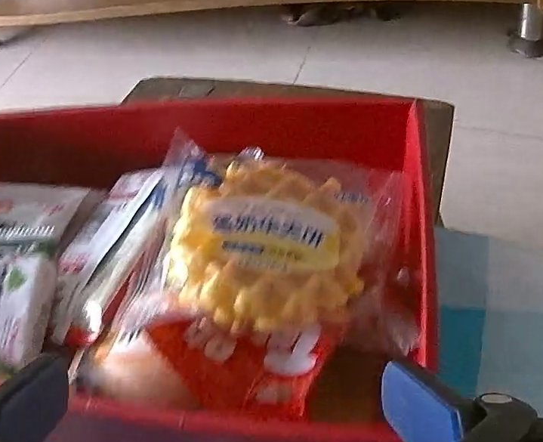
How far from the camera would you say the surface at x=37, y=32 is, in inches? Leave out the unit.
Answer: 44.2
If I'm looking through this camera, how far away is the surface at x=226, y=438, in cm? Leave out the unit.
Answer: 17.7
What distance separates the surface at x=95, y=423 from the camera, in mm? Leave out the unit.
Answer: 191
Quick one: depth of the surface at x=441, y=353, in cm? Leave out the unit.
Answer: 25.8
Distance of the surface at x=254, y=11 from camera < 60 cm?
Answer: No
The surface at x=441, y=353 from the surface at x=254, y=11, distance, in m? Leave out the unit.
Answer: 0.883
